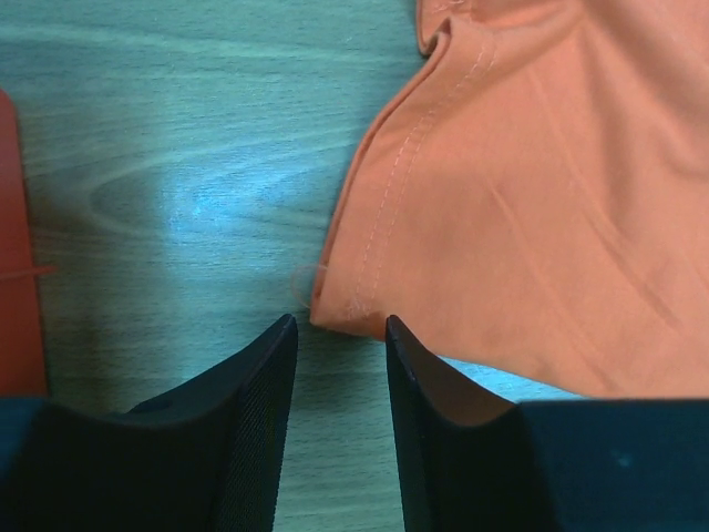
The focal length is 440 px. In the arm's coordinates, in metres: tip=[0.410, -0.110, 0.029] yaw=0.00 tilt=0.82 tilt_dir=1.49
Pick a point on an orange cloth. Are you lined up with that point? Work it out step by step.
Orange cloth: at (523, 211)
Going straight down, the gripper lands at: (337, 321)
Offset right in the image ≈ 0.068 m
Offset up in the image ≈ 0.040 m
Image right, in the arm's axes = (cos(yaw), sin(yaw)) = (cos(0.00), sin(0.00)) = (1.000, 0.000)
Image up, in the arm's axes = (-sin(yaw), cos(yaw)) = (0.000, 1.000)
Move = offset right * image right + offset up * image up = 0.068 * (1.000, 0.000) + 0.040 * (0.000, 1.000) = (0.068, 0.040) m
New position = tip + move = (0.410, -0.110) + (0.068, 0.040) = (0.478, -0.070) m
Length of the move = sqrt(0.068^2 + 0.040^2) = 0.079 m
Lined up (within 0.02 m)? 0.079 >= 0.02, so no
